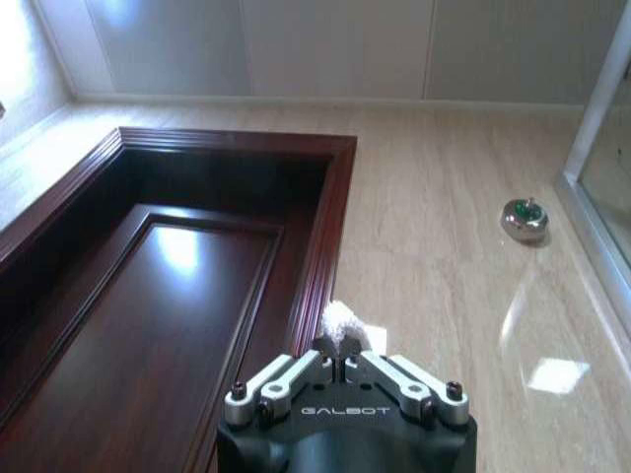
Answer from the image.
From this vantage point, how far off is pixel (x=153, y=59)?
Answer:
Approximately 119.6 centimetres.
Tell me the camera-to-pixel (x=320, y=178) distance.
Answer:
Approximately 93.4 centimetres.
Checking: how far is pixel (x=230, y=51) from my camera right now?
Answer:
Approximately 112.0 centimetres.
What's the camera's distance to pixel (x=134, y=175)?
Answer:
Approximately 105.0 centimetres.
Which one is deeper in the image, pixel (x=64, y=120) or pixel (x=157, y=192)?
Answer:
Pixel (x=64, y=120).
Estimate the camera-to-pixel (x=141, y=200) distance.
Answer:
Approximately 104.2 centimetres.
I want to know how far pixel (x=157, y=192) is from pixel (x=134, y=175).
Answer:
Approximately 8.7 centimetres.
